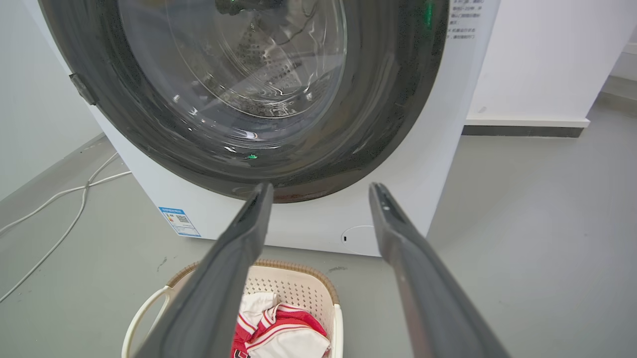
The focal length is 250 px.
[INFO] 3D dist the spot at pixel 469,240 to the spot at pixel 346,254: 0.309 m.
[INFO] Euclidean the spot at pixel 452,190–the spot at pixel 55,120: 1.530 m.
[INFO] depth reading for the spot at pixel 452,190: 0.739 m.
[INFO] Euclidean the spot at pixel 216,258–the spot at pixel 78,246: 0.962 m.
[INFO] the spot at pixel 216,258 depth (from camera): 0.077 m.
[INFO] deeper object, the spot at pixel 285,128 vs the spot at pixel 78,246: The spot at pixel 78,246.
[INFO] the spot at pixel 346,254 distance to camera: 0.604 m.
[INFO] depth at the spot at pixel 469,240: 0.604 m.
